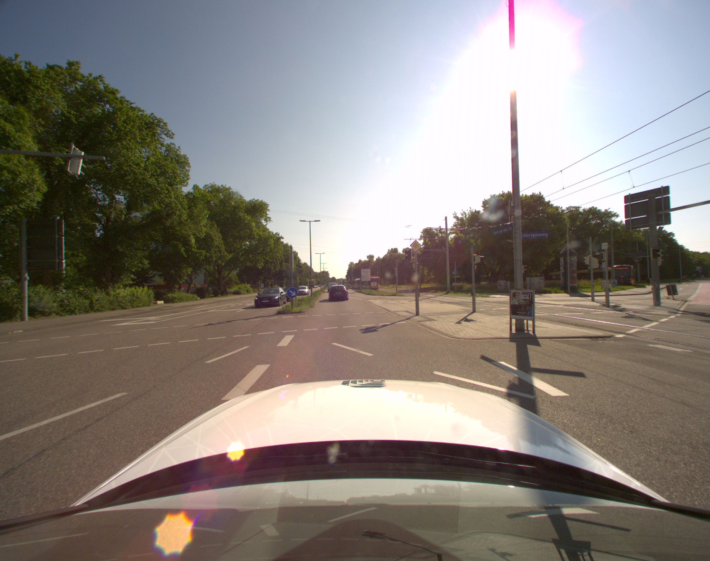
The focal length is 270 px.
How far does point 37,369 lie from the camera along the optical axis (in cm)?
527

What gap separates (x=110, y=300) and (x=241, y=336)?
65.4ft

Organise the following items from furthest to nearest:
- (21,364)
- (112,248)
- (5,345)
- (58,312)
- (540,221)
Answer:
(540,221), (112,248), (58,312), (5,345), (21,364)

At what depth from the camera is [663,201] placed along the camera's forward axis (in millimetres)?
14753

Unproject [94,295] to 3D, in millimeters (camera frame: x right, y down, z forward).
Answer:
(-19266, 1191, 19250)

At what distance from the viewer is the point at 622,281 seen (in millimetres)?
41346

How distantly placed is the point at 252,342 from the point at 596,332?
9689 millimetres

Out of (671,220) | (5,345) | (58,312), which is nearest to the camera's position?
(5,345)

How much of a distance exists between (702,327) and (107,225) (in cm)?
3556

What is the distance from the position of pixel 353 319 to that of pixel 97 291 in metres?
21.1

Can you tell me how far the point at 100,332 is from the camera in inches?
394

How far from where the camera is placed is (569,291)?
28.7 m

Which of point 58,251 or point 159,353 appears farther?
point 58,251

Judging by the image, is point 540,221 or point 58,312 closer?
point 58,312

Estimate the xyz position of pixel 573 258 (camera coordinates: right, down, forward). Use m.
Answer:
(23.69, -2.23, 29.53)

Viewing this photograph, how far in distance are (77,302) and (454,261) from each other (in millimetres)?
54292

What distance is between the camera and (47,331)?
11.5 metres

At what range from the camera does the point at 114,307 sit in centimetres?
2058

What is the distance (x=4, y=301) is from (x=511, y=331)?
78.2ft

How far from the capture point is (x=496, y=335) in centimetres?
735

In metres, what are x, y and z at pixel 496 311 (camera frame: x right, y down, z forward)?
(7.23, 1.71, 14.03)

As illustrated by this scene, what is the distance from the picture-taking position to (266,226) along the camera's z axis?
50.9 m
